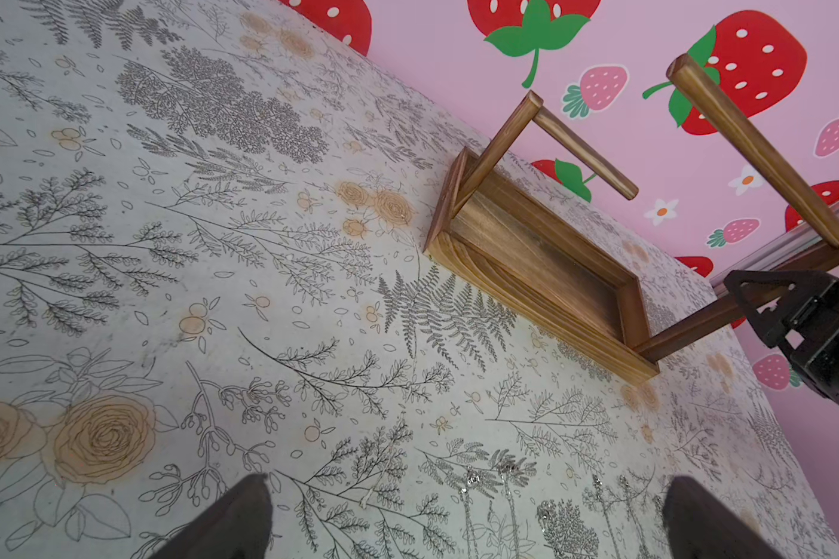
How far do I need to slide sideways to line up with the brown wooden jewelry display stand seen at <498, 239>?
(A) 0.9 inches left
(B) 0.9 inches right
B
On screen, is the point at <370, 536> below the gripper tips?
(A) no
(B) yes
B
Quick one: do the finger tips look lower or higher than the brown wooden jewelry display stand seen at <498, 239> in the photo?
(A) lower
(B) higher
A
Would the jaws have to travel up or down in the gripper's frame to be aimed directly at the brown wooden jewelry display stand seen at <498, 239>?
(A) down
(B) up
A
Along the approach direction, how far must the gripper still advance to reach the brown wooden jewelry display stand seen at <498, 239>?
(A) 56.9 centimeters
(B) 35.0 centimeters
B
